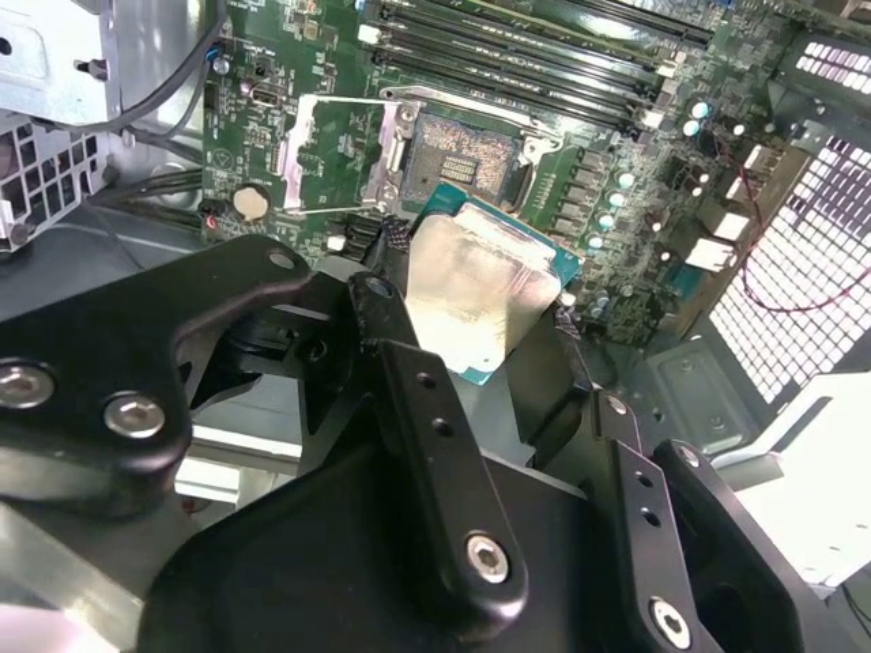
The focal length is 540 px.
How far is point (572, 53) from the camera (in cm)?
26.9
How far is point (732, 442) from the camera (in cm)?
25.5
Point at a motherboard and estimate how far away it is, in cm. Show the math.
Position in the image: (588, 116)
Endpoints: (204, 172), (731, 172)
Size in the image = 731 − 204 = 527 px
True size ≈ 29.8 cm
Distance from the camera = focal length × true size ÷ size in the image = 540 × 29.8 ÷ 527 = 30.5 cm
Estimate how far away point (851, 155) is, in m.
0.243
